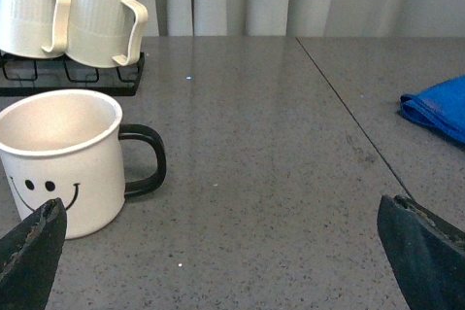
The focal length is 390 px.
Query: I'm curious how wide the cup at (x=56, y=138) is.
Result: Approximately 0.110 meters.
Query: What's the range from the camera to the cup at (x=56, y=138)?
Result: Approximately 0.329 meters.
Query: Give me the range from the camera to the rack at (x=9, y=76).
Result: Approximately 0.561 meters.
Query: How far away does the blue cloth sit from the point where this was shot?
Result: Approximately 0.425 meters.
